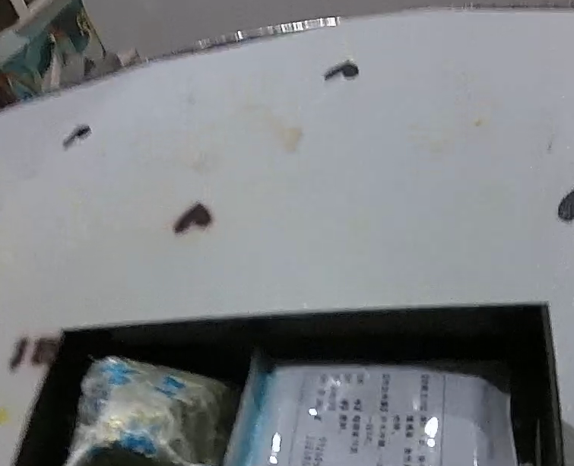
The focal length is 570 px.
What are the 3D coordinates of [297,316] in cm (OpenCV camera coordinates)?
(0.4, 3.0, 19.9)

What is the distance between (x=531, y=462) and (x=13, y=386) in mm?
306

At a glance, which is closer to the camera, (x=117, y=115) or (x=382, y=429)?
(x=382, y=429)

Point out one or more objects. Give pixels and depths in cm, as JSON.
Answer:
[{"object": "white packet", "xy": [375, 423], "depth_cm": 18.3}, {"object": "pouch", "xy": [139, 423], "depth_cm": 17.8}, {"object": "box", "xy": [550, 393], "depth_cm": 14.8}]

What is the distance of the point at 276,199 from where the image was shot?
35.8 centimetres

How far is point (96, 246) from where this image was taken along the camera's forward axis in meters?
0.391

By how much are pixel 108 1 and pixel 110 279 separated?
1.072 metres

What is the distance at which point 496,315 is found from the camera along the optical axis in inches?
6.95

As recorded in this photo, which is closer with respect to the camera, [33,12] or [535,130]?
[535,130]

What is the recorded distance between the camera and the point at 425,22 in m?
0.469

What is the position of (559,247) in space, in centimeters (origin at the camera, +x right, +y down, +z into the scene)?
(13.8, 0.3, 26.6)

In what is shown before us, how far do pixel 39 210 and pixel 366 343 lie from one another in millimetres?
359

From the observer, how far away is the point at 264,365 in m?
0.213

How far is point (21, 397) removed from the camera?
0.316 metres

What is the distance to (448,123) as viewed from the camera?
36.1 centimetres

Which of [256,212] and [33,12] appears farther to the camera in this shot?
[33,12]

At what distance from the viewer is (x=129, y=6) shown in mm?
1211

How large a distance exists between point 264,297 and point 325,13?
0.969m
